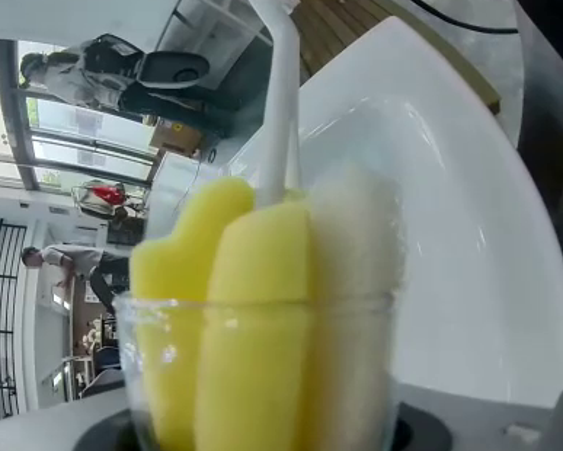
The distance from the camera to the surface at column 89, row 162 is 301.6 cm.
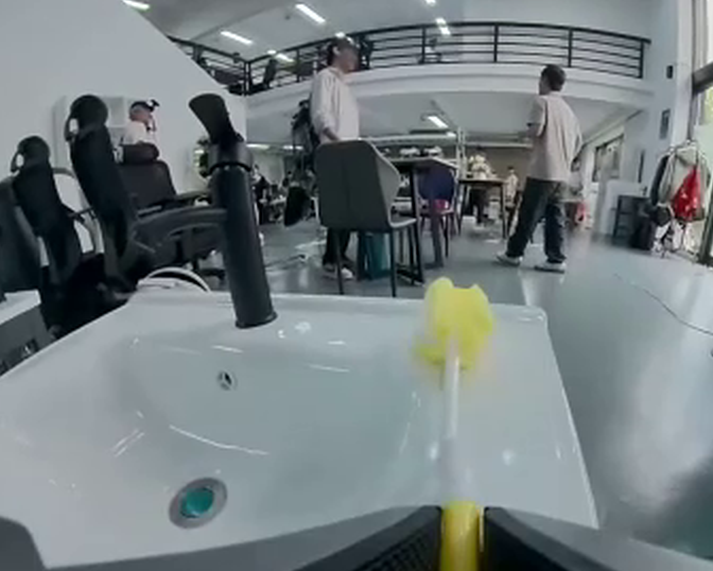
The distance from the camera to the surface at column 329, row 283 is 220.4 cm.
